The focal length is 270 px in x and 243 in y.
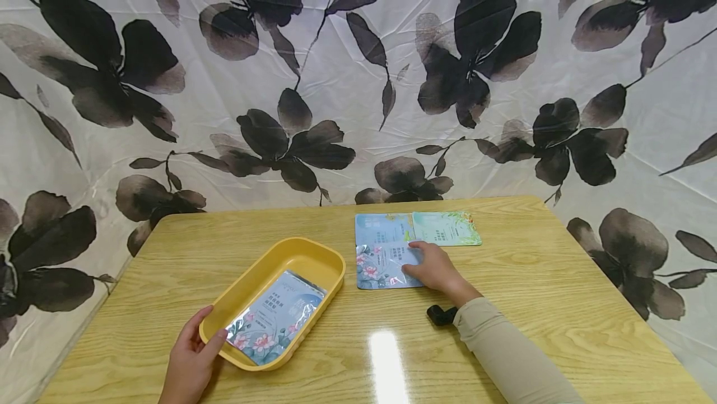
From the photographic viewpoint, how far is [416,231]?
0.65m

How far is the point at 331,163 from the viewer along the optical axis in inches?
24.39

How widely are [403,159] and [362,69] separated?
9.35 inches

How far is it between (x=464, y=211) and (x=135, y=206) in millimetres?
790

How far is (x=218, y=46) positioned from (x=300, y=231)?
0.42m

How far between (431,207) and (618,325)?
429 mm

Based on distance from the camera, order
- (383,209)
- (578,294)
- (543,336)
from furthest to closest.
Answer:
(383,209), (578,294), (543,336)

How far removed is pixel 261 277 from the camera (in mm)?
538

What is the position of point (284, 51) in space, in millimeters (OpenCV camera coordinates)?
(-137, -274, 450)

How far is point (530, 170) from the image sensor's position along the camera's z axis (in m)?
0.69

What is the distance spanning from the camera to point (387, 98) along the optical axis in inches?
20.76

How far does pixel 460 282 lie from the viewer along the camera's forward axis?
0.46 metres

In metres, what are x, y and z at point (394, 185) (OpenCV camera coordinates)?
(0.068, -0.043, 0.690)

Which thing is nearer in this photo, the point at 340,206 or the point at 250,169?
the point at 250,169

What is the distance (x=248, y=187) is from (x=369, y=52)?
42.6 centimetres

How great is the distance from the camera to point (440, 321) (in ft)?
1.53

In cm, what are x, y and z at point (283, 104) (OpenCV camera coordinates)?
(-15.9, -20.1, 51.3)

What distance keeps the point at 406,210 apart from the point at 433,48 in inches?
15.73

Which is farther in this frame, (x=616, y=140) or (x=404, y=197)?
(x=404, y=197)

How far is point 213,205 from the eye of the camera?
0.69m

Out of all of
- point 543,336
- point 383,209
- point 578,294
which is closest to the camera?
point 543,336

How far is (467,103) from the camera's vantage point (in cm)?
54.4

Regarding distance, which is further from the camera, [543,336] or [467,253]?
[467,253]
